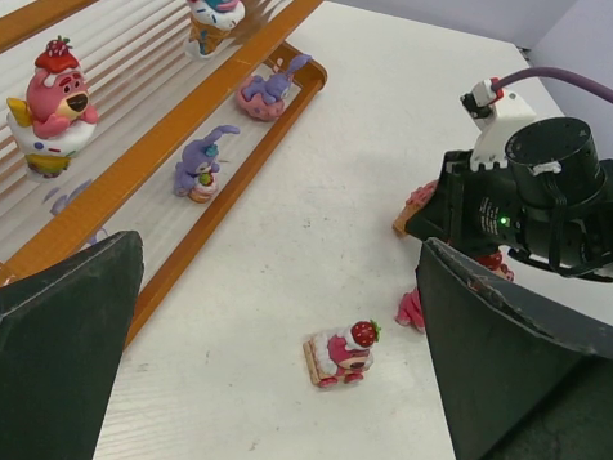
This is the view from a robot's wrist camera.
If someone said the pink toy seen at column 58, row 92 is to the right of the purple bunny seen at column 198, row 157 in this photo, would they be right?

No

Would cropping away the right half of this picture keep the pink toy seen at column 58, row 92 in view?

Yes

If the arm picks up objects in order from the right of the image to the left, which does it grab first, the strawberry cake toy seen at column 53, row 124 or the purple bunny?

The purple bunny

